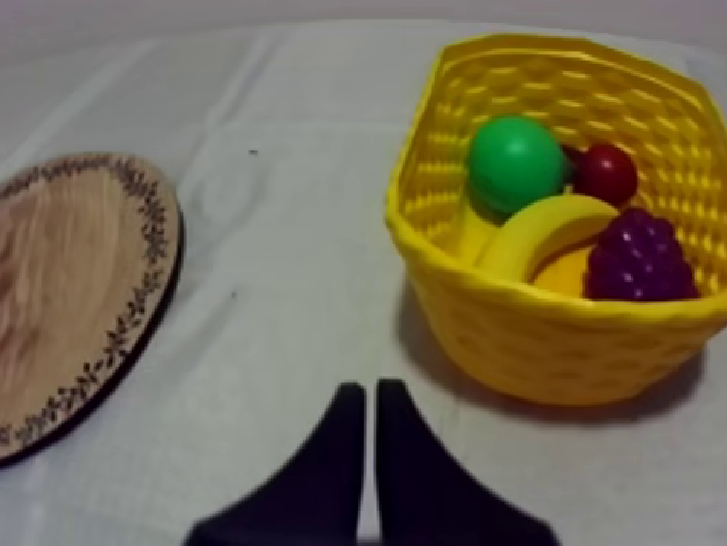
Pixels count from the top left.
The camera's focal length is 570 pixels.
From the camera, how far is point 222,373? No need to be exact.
31 centimeters
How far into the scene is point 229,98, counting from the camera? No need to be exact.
51 centimeters
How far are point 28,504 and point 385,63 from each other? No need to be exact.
48 centimeters
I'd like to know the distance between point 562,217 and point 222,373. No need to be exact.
22 centimeters
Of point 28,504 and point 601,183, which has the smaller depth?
point 28,504
